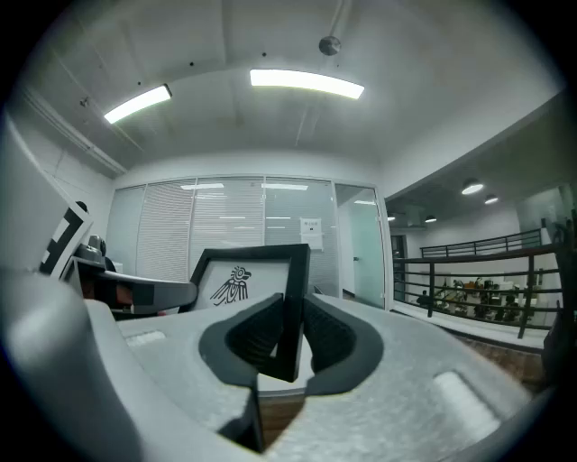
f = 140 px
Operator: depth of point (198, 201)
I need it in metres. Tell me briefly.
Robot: 1.91 m, roughly.
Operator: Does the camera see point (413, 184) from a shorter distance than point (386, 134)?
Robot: yes
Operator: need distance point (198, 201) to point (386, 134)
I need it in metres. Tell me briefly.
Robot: Around 3.73 m.
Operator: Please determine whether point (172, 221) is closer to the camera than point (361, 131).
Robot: yes
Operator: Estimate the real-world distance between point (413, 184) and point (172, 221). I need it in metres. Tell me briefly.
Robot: The distance is about 3.99 m.
